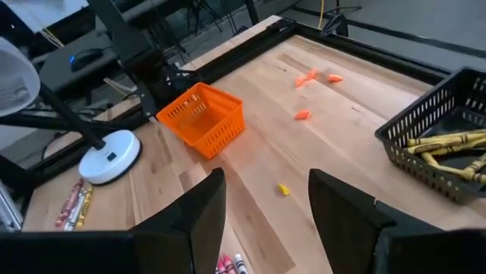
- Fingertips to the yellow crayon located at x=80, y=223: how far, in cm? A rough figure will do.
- 45 cm in a straight line.
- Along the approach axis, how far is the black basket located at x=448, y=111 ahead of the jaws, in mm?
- 219 mm along the approach axis.
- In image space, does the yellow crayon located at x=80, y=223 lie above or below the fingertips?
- In the picture, the yellow crayon located at x=80, y=223 is below the fingertips.
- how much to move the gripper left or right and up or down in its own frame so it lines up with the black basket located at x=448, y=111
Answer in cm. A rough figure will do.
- The sideways and vertical offset from the gripper's axis to the black basket located at x=448, y=111 is 25 cm to the right and 3 cm down.
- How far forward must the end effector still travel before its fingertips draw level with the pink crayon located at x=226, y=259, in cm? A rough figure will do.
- Approximately 13 cm.
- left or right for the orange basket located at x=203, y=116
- From what I can see, left.
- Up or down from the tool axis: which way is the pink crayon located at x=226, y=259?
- In gripper coordinates, the vertical direction toward the pink crayon located at x=226, y=259 is down.
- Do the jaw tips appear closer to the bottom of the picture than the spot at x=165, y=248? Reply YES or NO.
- NO.
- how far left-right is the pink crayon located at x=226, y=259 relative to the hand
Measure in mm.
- Probably 36 mm to the left.
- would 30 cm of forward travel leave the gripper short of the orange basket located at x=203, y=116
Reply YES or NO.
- YES.
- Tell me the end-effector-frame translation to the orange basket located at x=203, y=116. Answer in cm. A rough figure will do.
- Move 10 cm to the left, 9 cm down and 40 cm forward.
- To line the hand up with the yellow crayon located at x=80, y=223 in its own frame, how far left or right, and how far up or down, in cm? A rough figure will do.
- The alignment correction needed for the yellow crayon located at x=80, y=223 in the tool frame is 30 cm to the left and 23 cm down.
